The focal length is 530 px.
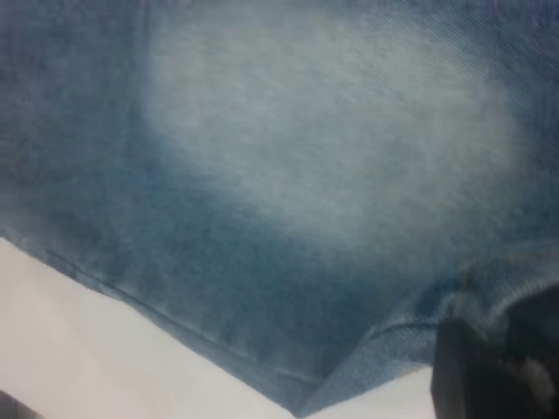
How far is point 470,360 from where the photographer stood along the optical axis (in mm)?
103

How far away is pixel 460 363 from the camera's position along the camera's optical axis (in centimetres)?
10.3

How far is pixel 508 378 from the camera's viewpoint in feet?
0.33

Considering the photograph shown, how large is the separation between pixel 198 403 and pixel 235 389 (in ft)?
0.11

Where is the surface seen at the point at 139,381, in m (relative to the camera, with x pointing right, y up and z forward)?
(-0.090, -0.112, 0.356)

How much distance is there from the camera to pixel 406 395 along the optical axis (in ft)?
0.84

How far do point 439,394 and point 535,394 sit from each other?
20 mm

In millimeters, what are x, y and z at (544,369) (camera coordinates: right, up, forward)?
(54, -31, 108)

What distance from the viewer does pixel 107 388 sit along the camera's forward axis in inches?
14.71

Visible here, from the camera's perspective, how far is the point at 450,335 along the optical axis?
11.5cm

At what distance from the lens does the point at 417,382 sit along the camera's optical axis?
0.822ft

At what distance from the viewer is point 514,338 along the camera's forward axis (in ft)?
0.39

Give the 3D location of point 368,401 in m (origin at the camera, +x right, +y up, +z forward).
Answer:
(0.046, -0.094, 0.267)

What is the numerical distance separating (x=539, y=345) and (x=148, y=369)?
0.939 feet

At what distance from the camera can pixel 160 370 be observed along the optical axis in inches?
13.57
